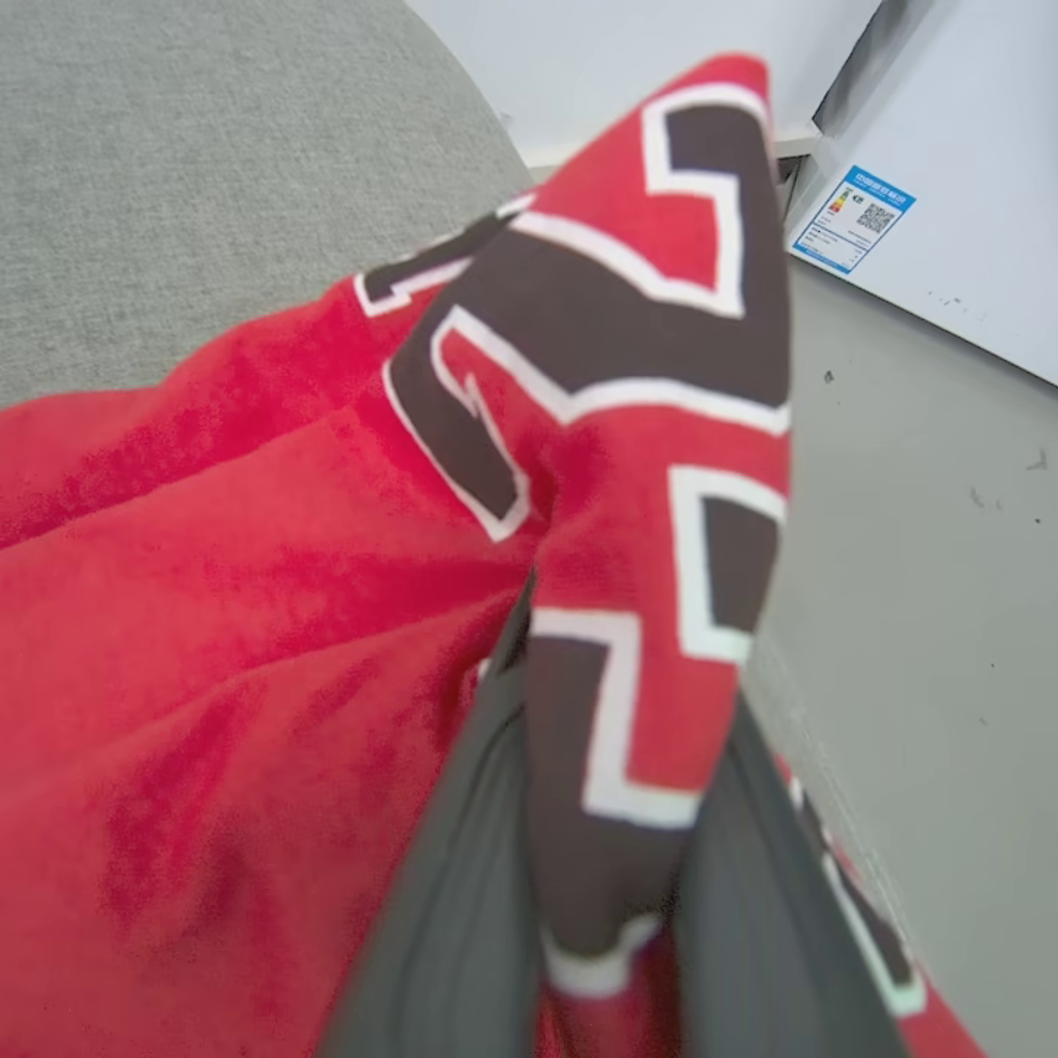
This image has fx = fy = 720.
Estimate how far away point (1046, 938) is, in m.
0.492
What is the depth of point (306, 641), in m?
0.115
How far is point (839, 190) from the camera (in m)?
0.708
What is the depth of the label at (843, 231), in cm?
70.6
